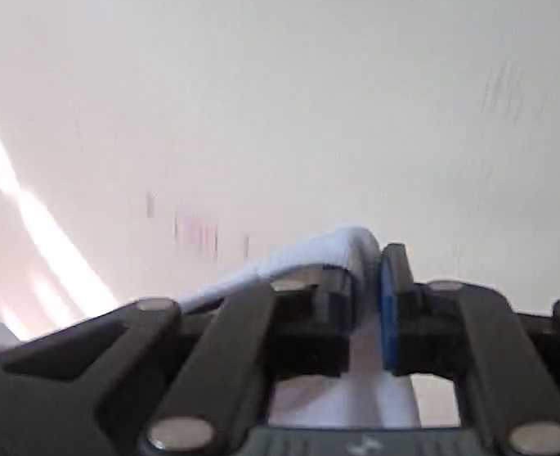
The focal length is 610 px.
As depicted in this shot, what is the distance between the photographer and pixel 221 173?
262 mm

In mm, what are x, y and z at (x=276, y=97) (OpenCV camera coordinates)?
(-2, -52, 239)

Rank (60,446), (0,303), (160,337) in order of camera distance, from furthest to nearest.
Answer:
1. (0,303)
2. (160,337)
3. (60,446)

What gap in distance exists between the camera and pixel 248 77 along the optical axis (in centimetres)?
24.2

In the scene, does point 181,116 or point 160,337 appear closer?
point 160,337

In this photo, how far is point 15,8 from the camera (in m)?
0.300

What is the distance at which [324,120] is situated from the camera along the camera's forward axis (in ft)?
0.762

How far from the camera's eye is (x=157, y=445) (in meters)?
0.061

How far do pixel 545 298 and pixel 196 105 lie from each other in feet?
0.536

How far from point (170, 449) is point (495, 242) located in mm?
180

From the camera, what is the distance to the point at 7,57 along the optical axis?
0.312m

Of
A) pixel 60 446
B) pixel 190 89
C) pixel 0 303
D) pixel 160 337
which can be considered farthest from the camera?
pixel 0 303

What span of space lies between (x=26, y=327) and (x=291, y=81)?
0.836ft

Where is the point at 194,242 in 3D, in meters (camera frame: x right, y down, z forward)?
(-0.040, 0.007, 0.280)

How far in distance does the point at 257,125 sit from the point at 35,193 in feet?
0.512

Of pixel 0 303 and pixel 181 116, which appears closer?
pixel 181 116

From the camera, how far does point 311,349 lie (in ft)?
0.306

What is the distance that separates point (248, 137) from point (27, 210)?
0.164 metres

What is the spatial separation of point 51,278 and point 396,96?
0.765ft

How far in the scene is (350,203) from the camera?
0.237m

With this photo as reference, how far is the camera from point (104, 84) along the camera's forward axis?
0.281 m

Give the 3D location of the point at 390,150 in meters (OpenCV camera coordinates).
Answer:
(0.041, -0.029, 0.223)

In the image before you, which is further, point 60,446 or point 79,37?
point 79,37
